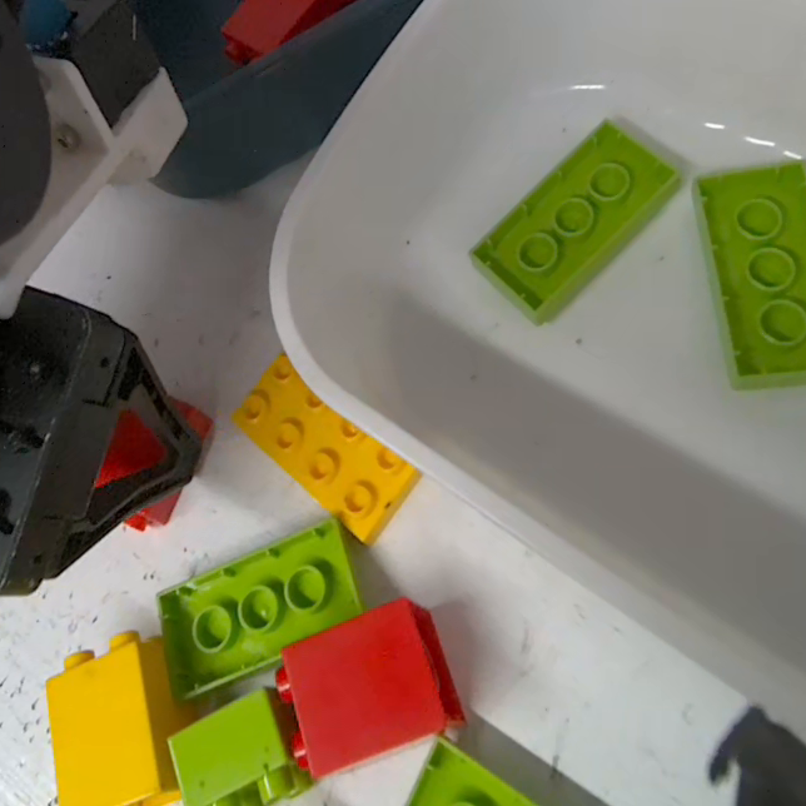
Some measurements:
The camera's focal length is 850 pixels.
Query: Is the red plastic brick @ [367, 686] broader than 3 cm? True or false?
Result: True.
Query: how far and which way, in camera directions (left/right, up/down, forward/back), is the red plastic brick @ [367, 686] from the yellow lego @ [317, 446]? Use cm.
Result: 1.3 right / 5.0 down / 5.4 back
